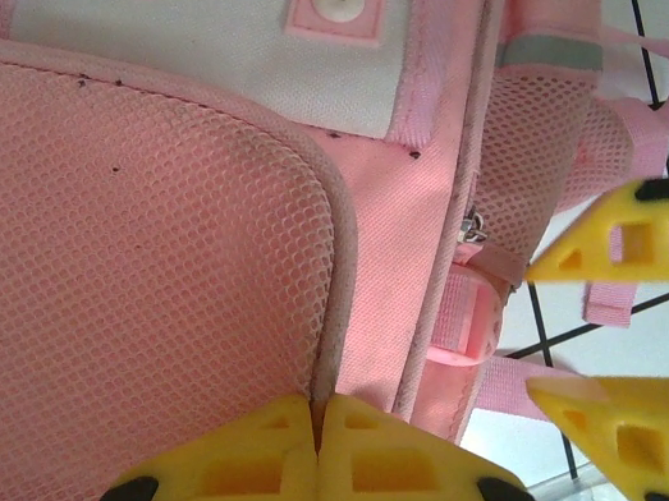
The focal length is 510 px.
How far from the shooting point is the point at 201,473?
0.066 metres

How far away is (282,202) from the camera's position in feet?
0.315

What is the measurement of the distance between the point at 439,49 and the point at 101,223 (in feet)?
0.310

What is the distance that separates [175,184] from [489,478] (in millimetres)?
72

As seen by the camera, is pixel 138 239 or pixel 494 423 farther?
pixel 494 423

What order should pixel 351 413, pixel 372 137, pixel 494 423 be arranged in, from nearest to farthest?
pixel 351 413 → pixel 372 137 → pixel 494 423

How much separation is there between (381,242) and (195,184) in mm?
55

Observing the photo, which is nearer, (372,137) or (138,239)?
(138,239)

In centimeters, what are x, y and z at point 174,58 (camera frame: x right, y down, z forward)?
(-3.9, -4.7, 12.0)

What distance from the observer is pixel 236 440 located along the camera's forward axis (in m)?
0.074

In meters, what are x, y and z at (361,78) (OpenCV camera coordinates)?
(0.007, -0.044, 0.129)

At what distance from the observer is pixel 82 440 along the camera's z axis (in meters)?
0.093

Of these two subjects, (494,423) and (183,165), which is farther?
(494,423)

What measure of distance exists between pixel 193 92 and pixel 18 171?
0.120ft

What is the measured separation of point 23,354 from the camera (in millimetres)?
92

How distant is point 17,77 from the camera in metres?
0.093

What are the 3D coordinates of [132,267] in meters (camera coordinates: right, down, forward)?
(-0.039, 0.003, 0.094)

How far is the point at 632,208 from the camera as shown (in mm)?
130

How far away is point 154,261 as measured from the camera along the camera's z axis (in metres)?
0.095

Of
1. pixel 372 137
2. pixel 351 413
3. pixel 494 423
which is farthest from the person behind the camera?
pixel 494 423

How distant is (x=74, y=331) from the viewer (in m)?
0.093

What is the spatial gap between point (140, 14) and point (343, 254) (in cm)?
8.0
